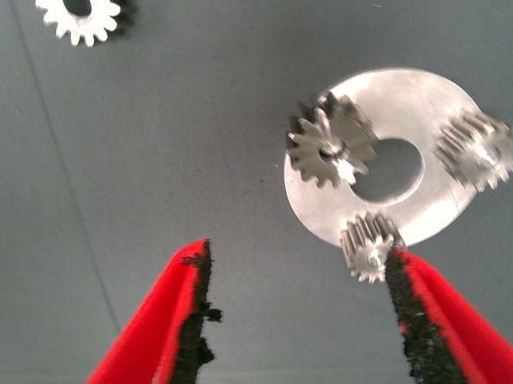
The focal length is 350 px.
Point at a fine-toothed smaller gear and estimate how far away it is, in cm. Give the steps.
Location: (478, 149)
Edge pixels: (463, 184), (493, 119)
Span in the image = sqrt((493 - 463)^2 + (184 - 119)^2) = 72 px
Actual span: about 4.1 cm
Depth = focal length * actual span / span in the image = 350 * 4.1 / 72 = 19.9 cm
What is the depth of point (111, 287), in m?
0.295
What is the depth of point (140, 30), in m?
0.202
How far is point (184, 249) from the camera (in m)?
0.087
